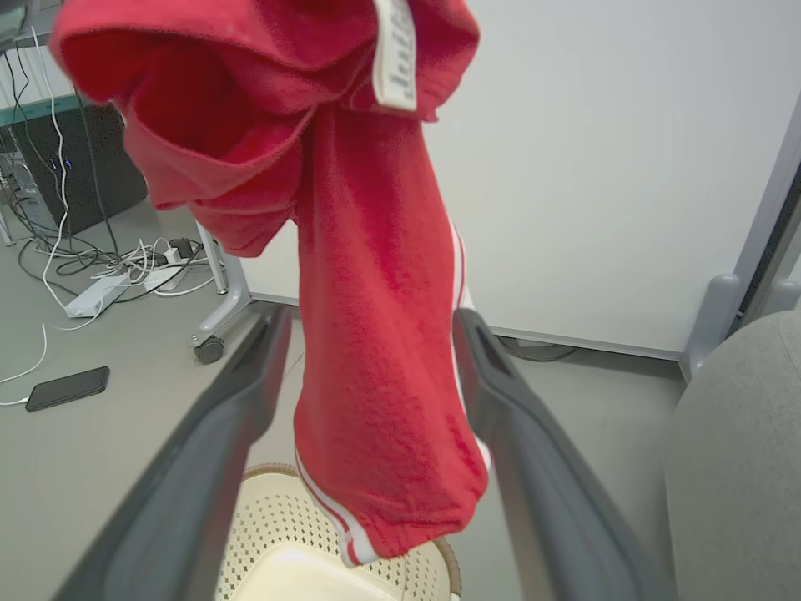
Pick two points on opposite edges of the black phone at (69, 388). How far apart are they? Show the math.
Physical size ≈ 16.8 cm
Edge pixels: (28, 399), (107, 378)
Size in the image = √((107 - 28)² + (399 - 378)²) = 82 px
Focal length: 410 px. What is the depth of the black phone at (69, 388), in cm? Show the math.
Depth = focal length · physical size / size in the image = 410 · 16.8 / 82 = 84.0 cm
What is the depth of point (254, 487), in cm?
49.1
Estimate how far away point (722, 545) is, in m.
0.31
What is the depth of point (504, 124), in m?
0.61
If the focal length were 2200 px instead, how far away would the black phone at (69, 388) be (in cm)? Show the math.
Depth = focal length · physical size / size in the image = 2200 · 16.8 / 82 = 450.7 cm
